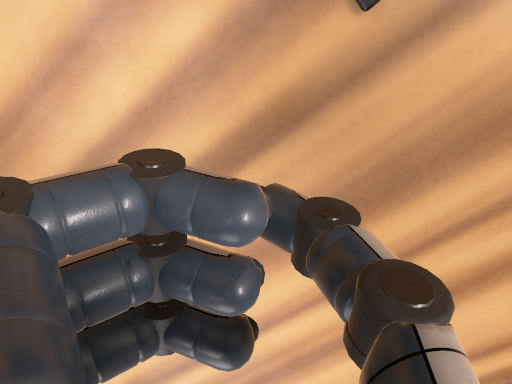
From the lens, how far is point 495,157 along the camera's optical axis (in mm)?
185

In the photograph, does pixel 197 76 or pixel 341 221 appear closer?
pixel 341 221

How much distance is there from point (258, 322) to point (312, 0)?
7.59 inches

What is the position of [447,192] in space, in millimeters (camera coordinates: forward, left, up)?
(196, -99, 0)

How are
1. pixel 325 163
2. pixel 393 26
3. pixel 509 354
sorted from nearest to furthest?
pixel 393 26 → pixel 325 163 → pixel 509 354

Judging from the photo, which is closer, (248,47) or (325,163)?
(248,47)

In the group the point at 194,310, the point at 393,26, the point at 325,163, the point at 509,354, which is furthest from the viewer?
the point at 509,354

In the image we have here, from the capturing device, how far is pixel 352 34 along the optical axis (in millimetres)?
160

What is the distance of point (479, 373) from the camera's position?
0.27 m

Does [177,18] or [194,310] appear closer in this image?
[194,310]

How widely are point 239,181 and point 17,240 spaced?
4.4cm

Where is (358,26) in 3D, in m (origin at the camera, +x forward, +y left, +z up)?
(0.158, -0.043, 0.069)

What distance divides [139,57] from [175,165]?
0.10 meters

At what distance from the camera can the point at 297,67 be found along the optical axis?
0.551 ft

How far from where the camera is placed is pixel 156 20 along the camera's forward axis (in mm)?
161

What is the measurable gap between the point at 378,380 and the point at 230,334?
45mm

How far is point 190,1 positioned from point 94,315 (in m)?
0.13

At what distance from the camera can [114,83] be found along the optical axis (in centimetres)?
17.6

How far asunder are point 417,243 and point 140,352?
6.44 inches

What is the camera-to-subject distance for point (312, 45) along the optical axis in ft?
0.54

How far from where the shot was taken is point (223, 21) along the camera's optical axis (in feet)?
0.53

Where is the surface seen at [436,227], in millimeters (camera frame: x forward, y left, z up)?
(207, -98, -19)

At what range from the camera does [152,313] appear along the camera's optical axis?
4.31 inches
